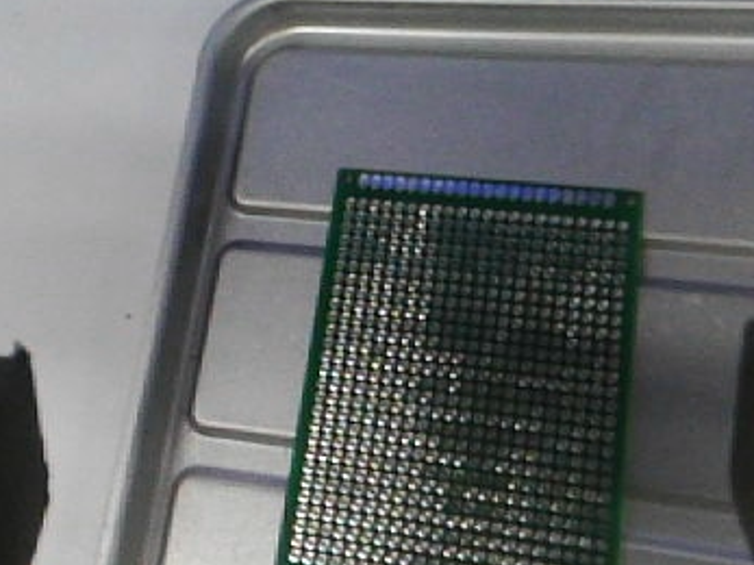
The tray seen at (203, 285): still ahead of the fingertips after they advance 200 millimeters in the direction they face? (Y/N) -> N
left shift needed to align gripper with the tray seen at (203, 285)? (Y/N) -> Y
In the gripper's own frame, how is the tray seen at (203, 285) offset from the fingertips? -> left 35 millimeters, then down 32 millimeters, then forward 90 millimeters
